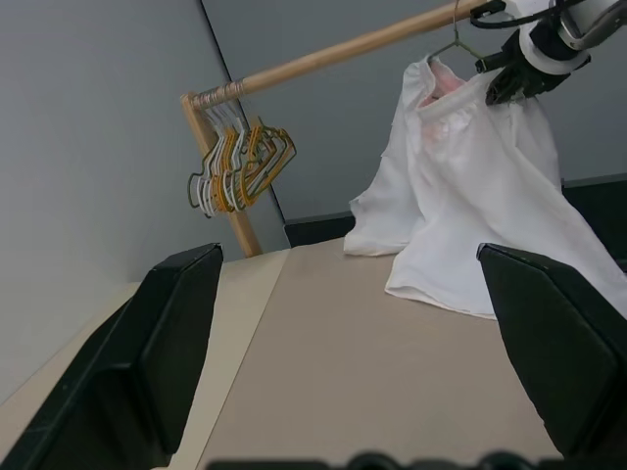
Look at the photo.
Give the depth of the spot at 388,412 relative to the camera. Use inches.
around 13.3 inches
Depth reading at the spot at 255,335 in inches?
around 20.3 inches
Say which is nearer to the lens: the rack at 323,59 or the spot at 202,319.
the spot at 202,319
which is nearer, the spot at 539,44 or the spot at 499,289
the spot at 499,289
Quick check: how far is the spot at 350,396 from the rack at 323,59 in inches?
around 20.2 inches
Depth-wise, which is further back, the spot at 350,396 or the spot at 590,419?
the spot at 350,396
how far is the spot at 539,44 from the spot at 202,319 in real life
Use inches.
around 17.8 inches
